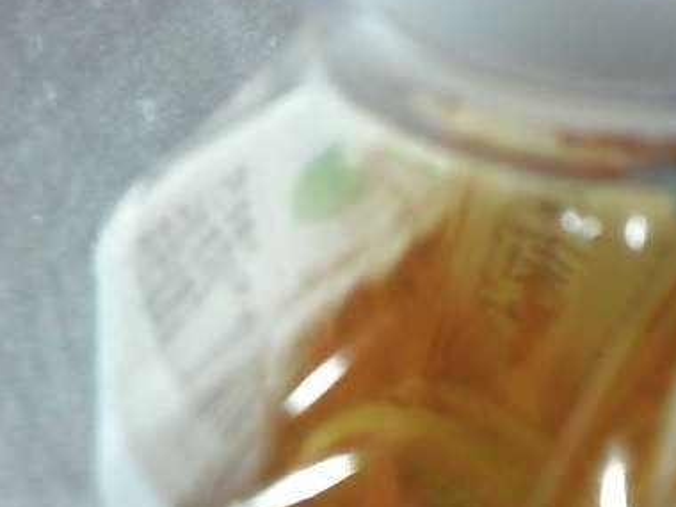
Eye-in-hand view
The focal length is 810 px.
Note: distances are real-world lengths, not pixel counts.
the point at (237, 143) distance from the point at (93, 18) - 21.9 cm
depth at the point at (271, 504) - 16.8 cm
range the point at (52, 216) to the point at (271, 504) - 33.6 cm
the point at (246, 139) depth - 24.9 cm
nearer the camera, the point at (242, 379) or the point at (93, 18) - The point at (242, 379)
